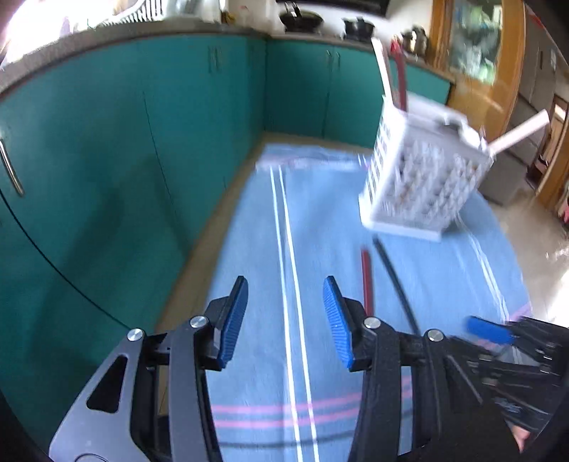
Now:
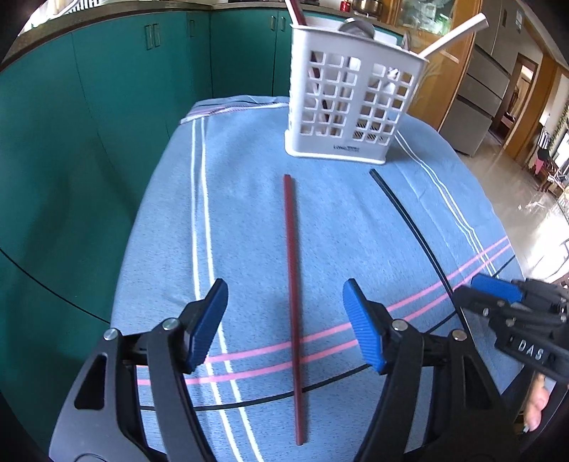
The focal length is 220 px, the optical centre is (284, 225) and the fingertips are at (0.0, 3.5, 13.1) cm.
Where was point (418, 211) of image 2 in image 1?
[463, 284]
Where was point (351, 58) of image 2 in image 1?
[435, 148]
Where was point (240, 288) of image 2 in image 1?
[326, 349]
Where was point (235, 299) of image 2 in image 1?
[321, 358]
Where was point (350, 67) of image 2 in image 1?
[432, 156]
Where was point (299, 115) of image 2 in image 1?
[382, 193]
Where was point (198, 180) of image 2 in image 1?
[284, 240]
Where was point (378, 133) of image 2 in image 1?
[441, 211]
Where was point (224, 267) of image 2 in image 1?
[314, 331]
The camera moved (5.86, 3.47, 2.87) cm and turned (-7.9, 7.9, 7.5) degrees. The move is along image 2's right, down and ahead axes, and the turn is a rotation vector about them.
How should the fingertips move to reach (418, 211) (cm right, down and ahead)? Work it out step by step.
Match in image 1: (463, 284)
Lens distortion: too large to triangulate
Depth ≈ 22.7 cm
Right of the camera ≈ 16.0 cm
Down from the camera ≈ -1.7 cm
From the fingertips = (right, down, depth) - fingertips = (16.0, -1.7, 22.7) - (0.0, 3.5, 13.1) = (16.0, -5.2, 9.6) cm
Would closing now pinch that exact spot? no
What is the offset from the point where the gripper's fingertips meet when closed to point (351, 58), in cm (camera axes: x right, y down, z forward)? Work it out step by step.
Match in image 1: (435, 148)
Lens distortion: too large to triangulate
Depth ≈ 15.7 cm
Right of the camera ≈ 6.4 cm
Down from the camera ≈ -16.0 cm
From the fingertips = (right, down, depth) - fingertips = (6.4, -16.0, 15.7) - (0.0, 3.5, 13.1) = (6.4, -19.5, 2.6) cm
Would closing now pinch that exact spot? no
